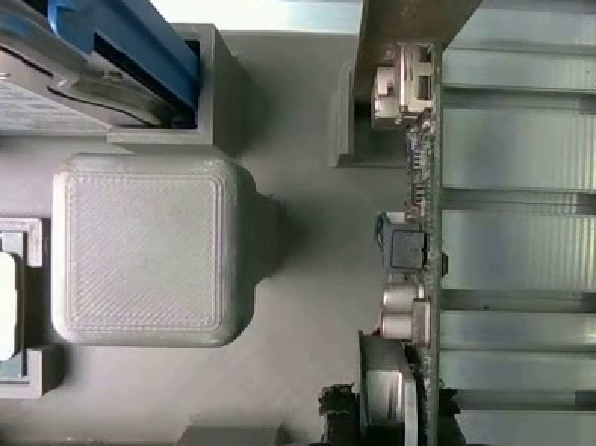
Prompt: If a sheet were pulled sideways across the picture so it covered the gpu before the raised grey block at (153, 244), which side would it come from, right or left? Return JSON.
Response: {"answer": "right"}

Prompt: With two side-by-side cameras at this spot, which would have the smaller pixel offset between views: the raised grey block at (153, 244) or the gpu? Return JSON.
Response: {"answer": "the gpu"}

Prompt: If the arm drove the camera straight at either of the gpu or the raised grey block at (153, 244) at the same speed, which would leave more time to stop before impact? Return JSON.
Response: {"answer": "the gpu"}

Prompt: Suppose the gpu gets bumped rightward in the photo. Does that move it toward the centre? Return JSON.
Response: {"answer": "no"}

